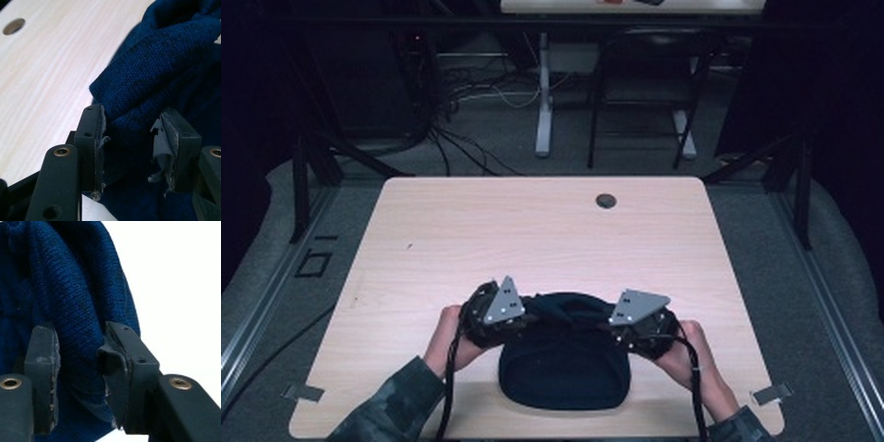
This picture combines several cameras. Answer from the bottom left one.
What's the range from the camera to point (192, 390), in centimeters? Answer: 7.4 centimeters.
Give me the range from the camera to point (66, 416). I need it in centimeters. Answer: 17.1 centimeters.
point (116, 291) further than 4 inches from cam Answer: Yes.
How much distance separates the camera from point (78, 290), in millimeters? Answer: 100 millimeters.
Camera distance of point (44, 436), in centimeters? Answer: 17.0 centimeters.
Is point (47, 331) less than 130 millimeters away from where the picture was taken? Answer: Yes.
